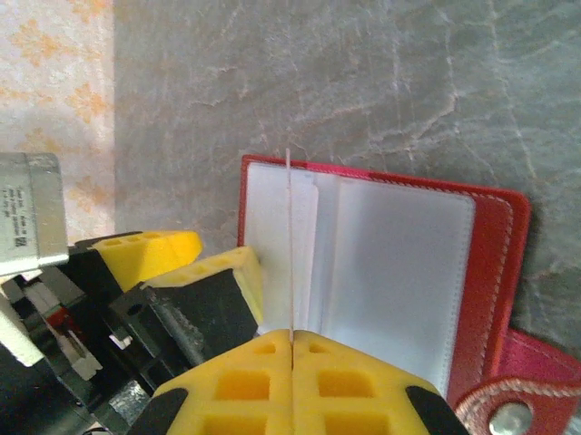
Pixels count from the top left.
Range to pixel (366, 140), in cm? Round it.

15 cm

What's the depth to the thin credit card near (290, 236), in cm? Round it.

17 cm

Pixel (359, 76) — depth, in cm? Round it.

15 cm

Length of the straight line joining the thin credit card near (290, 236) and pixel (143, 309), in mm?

72 mm

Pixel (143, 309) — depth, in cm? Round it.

13 cm

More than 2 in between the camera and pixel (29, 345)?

yes

